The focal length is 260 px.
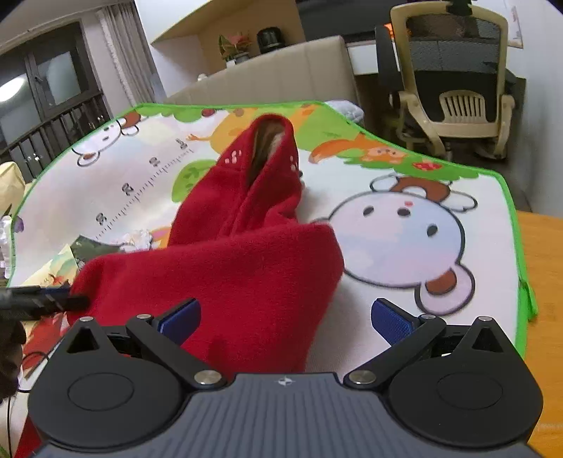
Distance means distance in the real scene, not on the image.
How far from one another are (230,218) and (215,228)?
0.078 feet

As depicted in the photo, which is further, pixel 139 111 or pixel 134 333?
pixel 139 111

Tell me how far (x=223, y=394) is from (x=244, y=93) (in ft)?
5.155

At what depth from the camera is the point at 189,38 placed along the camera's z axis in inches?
63.77

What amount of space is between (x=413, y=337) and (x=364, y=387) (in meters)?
0.031

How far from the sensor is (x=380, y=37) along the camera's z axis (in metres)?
0.628

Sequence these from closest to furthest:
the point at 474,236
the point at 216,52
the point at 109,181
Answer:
the point at 474,236 < the point at 109,181 < the point at 216,52

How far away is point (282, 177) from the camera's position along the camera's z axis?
1.141 ft

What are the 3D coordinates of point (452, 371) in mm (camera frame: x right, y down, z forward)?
(43, 34, 50)

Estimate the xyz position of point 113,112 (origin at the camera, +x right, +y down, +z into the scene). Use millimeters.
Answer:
(-1657, -1217, 1906)

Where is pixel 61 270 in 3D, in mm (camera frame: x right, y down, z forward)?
(-482, 67, 407)

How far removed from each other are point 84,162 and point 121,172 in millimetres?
120

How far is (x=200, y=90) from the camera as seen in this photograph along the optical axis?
1.449 meters

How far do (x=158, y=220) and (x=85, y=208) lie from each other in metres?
0.221

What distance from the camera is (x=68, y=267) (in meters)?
0.410

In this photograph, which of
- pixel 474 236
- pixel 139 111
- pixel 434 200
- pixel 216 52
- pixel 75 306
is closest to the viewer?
pixel 75 306

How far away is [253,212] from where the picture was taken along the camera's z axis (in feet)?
1.060

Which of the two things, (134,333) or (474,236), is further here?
(474,236)

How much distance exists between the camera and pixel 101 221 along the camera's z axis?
0.514 meters

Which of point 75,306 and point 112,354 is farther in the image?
point 75,306

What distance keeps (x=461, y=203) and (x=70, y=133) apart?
278.2 centimetres

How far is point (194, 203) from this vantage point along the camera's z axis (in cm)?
34.2

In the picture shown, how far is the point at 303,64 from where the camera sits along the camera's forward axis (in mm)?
1104
